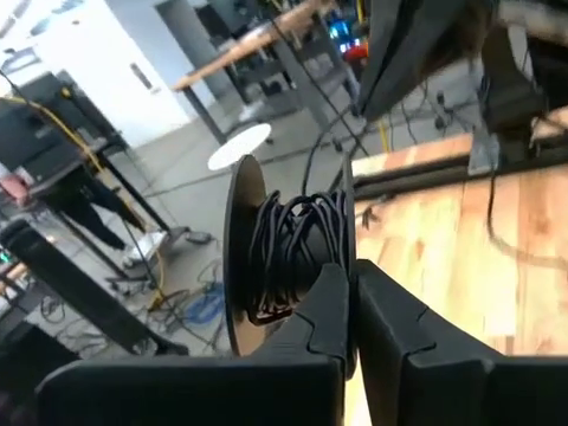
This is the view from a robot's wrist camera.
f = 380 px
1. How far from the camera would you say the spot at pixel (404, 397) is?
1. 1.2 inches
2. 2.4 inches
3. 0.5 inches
2. 2.4 inches
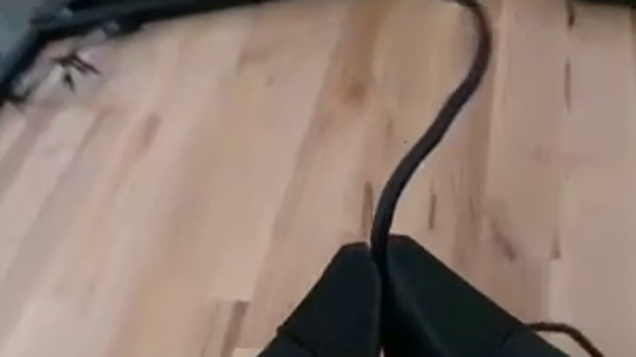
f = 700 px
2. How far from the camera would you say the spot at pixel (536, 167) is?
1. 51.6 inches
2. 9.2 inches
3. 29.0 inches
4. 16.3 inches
4. 16.3 inches
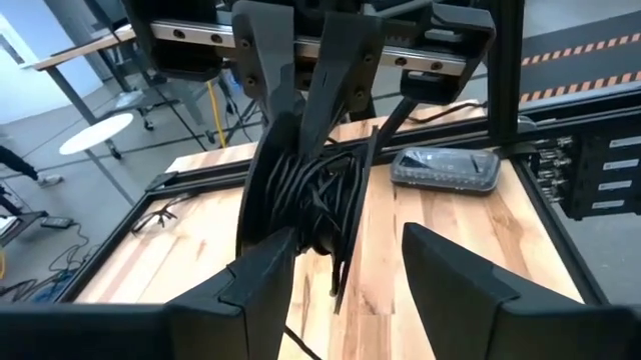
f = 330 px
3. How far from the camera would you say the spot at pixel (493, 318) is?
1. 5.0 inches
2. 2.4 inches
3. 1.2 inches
2. 2.4 inches
